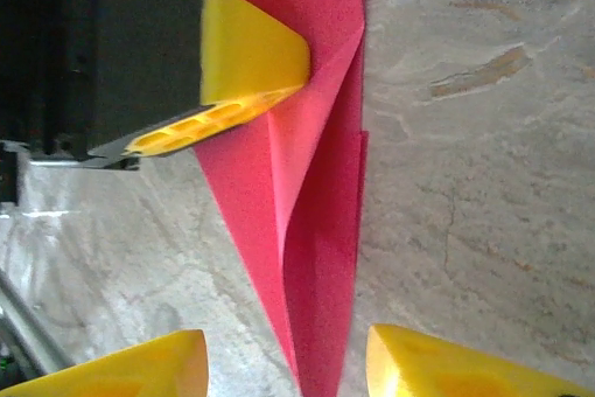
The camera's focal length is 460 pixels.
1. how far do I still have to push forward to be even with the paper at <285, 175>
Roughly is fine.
0.07 m.
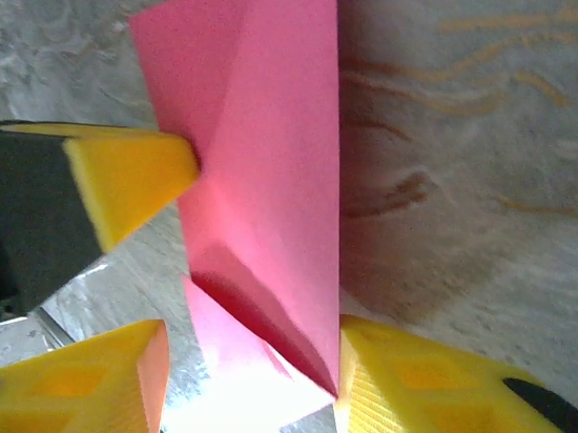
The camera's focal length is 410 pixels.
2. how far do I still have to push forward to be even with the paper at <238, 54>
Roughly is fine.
0.04 m.
